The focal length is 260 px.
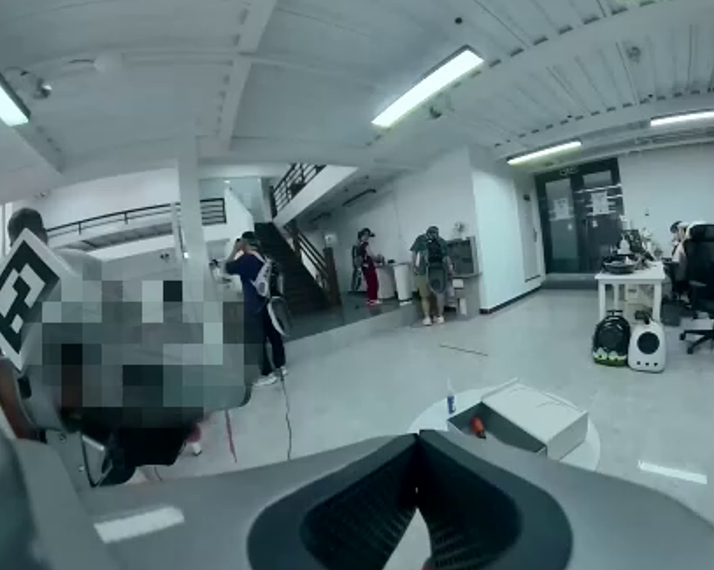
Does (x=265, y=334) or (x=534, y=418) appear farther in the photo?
(x=265, y=334)

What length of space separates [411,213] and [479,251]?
1.551 metres

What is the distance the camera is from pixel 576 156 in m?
3.358

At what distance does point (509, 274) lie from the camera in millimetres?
4017

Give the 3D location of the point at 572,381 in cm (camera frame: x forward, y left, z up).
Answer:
(151.0, -161.7, -73.9)

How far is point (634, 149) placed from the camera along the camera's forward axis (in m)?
2.538

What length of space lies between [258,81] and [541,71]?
2.637 m

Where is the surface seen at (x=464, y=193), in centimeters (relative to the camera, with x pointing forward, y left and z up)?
(375.4, -158.7, 143.7)

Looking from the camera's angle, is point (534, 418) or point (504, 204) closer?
point (534, 418)

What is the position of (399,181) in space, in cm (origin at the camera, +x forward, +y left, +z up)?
(483.5, -73.6, 196.2)

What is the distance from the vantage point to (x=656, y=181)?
245.3cm

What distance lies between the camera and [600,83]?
1732mm

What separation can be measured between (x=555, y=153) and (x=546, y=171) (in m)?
0.708

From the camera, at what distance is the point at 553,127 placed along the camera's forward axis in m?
2.905

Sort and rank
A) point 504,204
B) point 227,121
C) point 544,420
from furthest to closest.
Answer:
point 504,204 → point 227,121 → point 544,420

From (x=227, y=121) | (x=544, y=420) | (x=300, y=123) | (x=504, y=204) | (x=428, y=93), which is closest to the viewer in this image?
(x=544, y=420)

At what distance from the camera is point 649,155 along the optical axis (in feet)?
8.118

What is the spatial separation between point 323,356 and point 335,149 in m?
2.727

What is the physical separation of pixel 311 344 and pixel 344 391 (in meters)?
1.282

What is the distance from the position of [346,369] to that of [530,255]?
4059mm

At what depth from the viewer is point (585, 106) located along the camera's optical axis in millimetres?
2223

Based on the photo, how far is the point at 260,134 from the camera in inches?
114.65

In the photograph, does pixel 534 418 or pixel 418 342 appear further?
pixel 418 342
